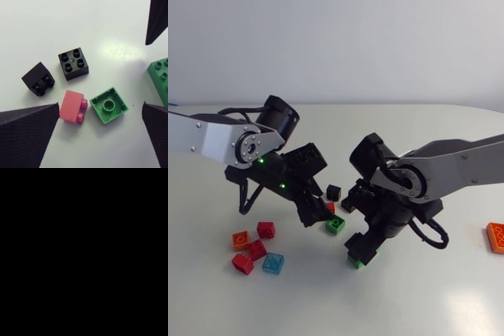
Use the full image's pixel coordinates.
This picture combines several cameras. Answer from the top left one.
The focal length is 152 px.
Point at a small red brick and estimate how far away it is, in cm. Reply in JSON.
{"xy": [71, 106], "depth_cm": 15.1}
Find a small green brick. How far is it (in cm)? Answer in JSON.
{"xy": [108, 106], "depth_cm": 16.9}
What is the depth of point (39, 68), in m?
0.17
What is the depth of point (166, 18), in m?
0.15
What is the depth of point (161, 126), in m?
0.08
